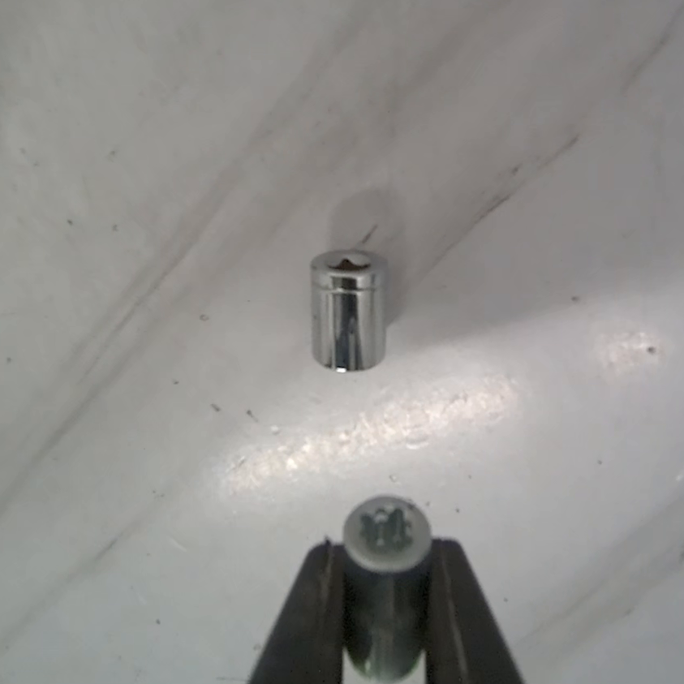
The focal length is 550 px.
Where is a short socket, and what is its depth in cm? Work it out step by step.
Location: (350, 276)
Edges: (311, 310), (385, 310)
Span in pixels = 385 - 311 = 74 px
True span ≈ 1.6 cm
Distance from the camera = focal length * true span / span in pixels = 550 * 1.6 / 74 = 11.9 cm
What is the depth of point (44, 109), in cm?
12.2
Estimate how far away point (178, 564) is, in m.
0.158
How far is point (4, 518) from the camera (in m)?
0.161
